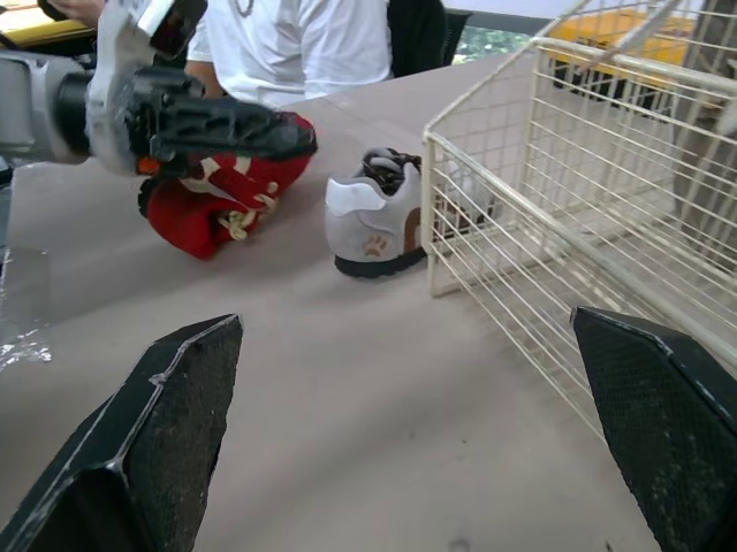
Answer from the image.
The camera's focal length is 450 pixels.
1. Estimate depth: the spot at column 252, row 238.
34.5 cm
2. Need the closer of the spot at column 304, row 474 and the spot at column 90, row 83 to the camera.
The spot at column 304, row 474
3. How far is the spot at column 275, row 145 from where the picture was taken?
24.4 cm
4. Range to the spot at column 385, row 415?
21.1 cm
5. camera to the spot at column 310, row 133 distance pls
26.1 cm
